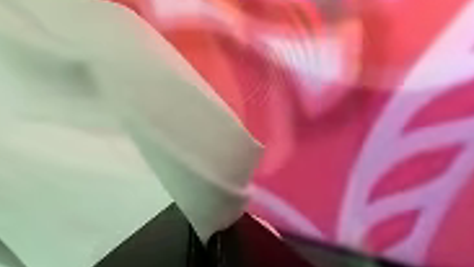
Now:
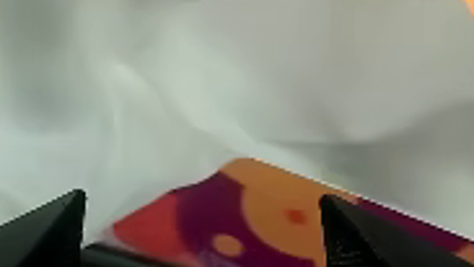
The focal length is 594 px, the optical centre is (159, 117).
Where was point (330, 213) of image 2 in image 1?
on the gripper
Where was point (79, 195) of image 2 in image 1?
on the gripper
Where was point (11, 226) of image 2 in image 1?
on the gripper
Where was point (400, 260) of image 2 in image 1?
on the gripper
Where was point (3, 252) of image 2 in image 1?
on the gripper
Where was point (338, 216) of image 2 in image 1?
on the gripper
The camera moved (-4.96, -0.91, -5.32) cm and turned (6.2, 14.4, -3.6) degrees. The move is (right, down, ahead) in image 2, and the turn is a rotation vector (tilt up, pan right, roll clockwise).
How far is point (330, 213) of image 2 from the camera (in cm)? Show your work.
Match in image 1: it moves with the camera, so can't triangulate
Depth by eye ≈ 16.0 cm
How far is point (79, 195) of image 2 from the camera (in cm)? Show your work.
Match in image 1: it moves with the camera, so can't triangulate
Depth by eye ≈ 16.2 cm
